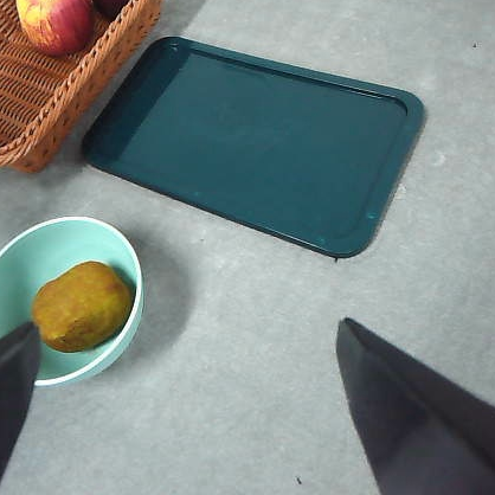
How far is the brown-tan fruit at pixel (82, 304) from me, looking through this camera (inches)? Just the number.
14.4

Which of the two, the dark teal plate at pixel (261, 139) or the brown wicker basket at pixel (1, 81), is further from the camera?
brown wicker basket

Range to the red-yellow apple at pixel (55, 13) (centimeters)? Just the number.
49.1

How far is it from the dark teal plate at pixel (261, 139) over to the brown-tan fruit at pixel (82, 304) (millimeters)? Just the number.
206

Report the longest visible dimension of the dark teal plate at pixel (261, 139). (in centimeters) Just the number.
26.9

